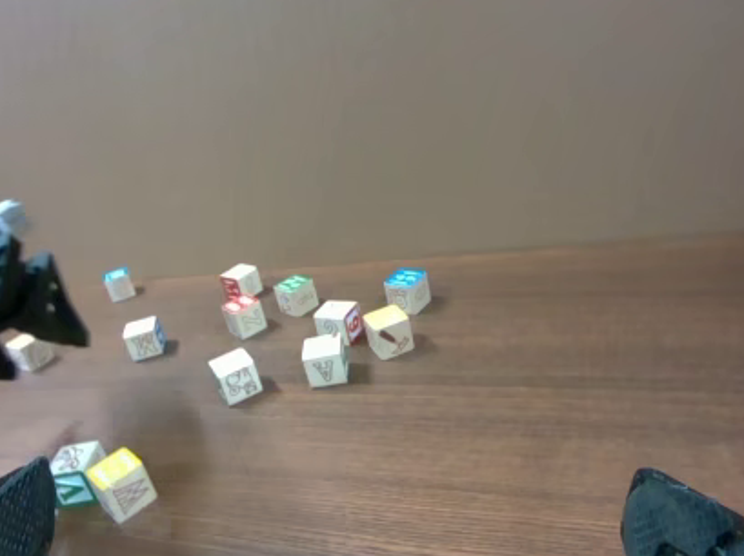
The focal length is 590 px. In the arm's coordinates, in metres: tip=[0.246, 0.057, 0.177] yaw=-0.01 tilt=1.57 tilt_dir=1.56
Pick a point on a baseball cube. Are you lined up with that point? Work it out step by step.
Baseball cube: pixel (388, 320)
Going straight down, the gripper lands: below the picture
Error right in the picture ~ 0.004 m
Error up in the picture ~ 0.346 m
Picture right, in the arm's axes = (cos(yaw), sin(yaw)) = (cos(-0.01), sin(-0.01)) = (1.000, -0.010)
Picture up, in the arm's axes = (-sin(yaw), cos(yaw)) = (0.010, 1.000)
Move = error right * picture right + error up * picture up = 0.004 * (1.000, -0.010) + 0.346 * (0.010, 1.000) = (0.007, 0.346) m
Target = tip + move = (0.246, 0.057) + (0.007, 0.346) = (0.253, 0.403) m
Distance to move = sqrt(0.007**2 + 0.346**2) = 0.346 m
Lined up (within 0.02 m)? 0.346 >= 0.02, so no
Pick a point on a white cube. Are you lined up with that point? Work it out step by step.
White cube: pixel (233, 369)
Going straight down, the gripper lands: below the picture
Error right in the picture ~ -0.120 m
Error up in the picture ~ 0.314 m
Picture right, in the arm's axes = (cos(yaw), sin(yaw)) = (cos(-0.01), sin(-0.01)) = (1.000, -0.010)
Picture up, in the arm's axes = (-sin(yaw), cos(yaw)) = (0.010, 1.000)
Move = error right * picture right + error up * picture up = -0.120 * (1.000, -0.010) + 0.314 * (0.010, 1.000) = (-0.117, 0.315) m
Target = tip + move = (0.246, 0.057) + (-0.117, 0.315) = (0.129, 0.372) m
Distance to move = sqrt((-0.117)**2 + 0.315**2) = 0.336 m
Lined up (within 0.02 m)? 0.336 >= 0.02, so no
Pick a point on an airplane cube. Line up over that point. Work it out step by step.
Airplane cube: pixel (322, 347)
Going straight down, the gripper lands: below the picture
Error right in the picture ~ -0.049 m
Error up in the picture ~ 0.322 m
Picture right, in the arm's axes = (cos(yaw), sin(yaw)) = (cos(-0.01), sin(-0.01)) = (1.000, -0.010)
Picture up, in the arm's axes = (-sin(yaw), cos(yaw)) = (0.010, 1.000)
Move = error right * picture right + error up * picture up = -0.049 * (1.000, -0.010) + 0.322 * (0.010, 1.000) = (-0.046, 0.322) m
Target = tip + move = (0.246, 0.057) + (-0.046, 0.322) = (0.200, 0.379) m
Distance to move = sqrt((-0.046)**2 + 0.322**2) = 0.325 m
Already lined up (within 0.02 m)? 0.325 >= 0.02, so no
